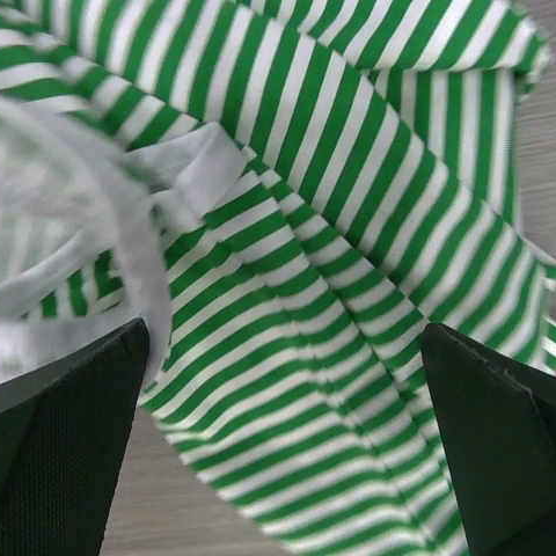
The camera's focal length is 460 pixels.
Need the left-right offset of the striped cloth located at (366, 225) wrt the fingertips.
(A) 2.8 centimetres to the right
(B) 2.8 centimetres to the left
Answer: A
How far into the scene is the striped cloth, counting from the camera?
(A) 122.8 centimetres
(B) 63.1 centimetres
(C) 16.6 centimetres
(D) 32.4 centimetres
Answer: C
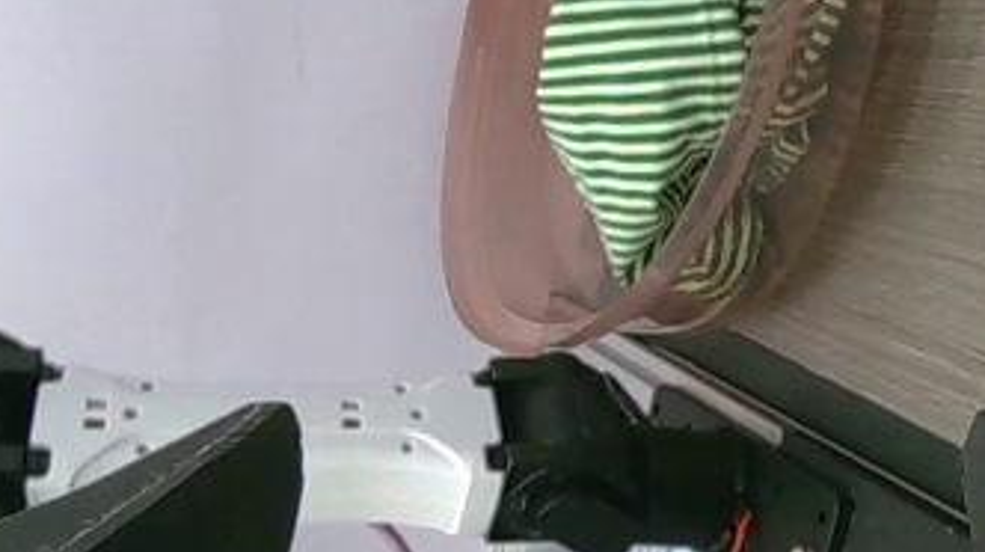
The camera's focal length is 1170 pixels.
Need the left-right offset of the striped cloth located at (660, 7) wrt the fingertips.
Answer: 0.6 centimetres to the right
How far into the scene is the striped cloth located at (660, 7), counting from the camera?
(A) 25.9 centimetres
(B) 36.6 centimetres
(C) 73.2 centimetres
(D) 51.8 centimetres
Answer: D
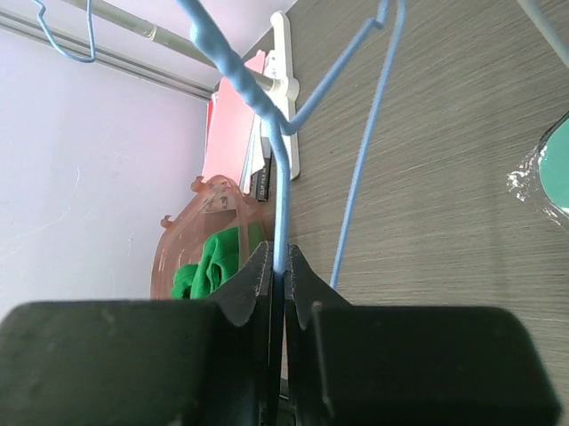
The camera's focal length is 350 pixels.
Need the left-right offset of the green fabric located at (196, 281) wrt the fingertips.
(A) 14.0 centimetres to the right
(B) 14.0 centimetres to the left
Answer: B
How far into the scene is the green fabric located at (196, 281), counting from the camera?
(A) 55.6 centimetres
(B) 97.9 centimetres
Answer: A
